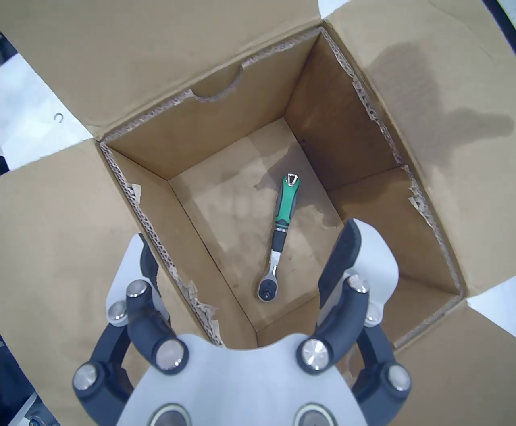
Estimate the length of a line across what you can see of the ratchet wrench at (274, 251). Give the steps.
Physical size ≈ 20.1 cm
Edges: (265, 301), (291, 173)
Apparent size = √((291 - 265)² + (301 - 173)²) = 131 px
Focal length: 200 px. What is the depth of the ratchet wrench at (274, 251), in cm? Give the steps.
Depth = focal length · physical size / apparent size = 200 · 20.1 / 131 = 30.7 cm
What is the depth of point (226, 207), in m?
0.313
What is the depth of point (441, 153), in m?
0.158
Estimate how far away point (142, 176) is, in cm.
20.5
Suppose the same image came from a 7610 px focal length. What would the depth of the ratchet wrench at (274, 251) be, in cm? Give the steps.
Depth = focal length · physical size / apparent size = 7610 · 20.1 / 131 = 1167.6 cm
